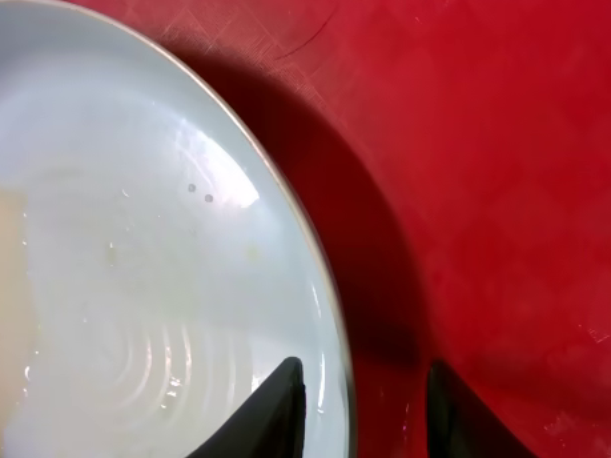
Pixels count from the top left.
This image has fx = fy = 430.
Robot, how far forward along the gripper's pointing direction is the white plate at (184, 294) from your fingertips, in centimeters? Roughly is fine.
2 cm
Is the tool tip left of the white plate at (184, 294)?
no
